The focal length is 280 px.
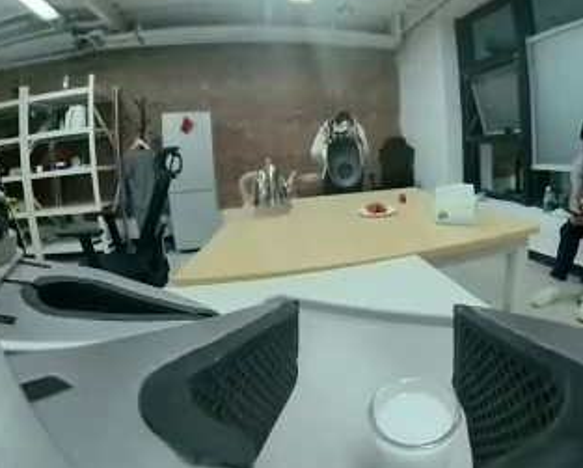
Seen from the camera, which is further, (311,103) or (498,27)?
(311,103)

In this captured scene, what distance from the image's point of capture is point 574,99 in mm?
1273

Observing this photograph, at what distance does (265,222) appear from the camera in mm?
1121

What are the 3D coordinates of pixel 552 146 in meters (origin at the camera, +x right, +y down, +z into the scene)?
(2.146, -0.658, 1.608)

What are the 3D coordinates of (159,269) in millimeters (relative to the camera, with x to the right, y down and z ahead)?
(-764, 216, 1682)

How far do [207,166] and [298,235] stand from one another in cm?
243.1

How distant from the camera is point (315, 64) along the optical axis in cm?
329.4

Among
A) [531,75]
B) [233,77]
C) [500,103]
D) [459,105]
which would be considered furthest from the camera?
[233,77]

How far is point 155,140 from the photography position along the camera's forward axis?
10.131 feet

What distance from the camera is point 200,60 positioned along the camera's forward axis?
10.458 ft

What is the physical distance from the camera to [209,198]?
3.151 m

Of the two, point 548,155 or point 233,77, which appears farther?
point 233,77

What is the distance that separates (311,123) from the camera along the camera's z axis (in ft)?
11.550

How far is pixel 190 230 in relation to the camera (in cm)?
321.0

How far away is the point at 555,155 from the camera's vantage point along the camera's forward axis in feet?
5.230

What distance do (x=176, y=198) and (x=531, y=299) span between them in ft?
10.810

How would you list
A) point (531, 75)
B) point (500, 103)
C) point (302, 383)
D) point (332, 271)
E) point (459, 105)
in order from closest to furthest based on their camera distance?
point (302, 383) → point (332, 271) → point (531, 75) → point (500, 103) → point (459, 105)

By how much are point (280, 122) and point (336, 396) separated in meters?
3.582

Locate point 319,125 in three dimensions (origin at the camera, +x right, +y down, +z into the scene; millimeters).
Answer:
(324, -1411, 3538)

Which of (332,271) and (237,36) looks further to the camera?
(237,36)

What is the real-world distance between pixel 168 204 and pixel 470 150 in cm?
342.5

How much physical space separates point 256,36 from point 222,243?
308.9 centimetres

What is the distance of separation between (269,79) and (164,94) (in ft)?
4.350
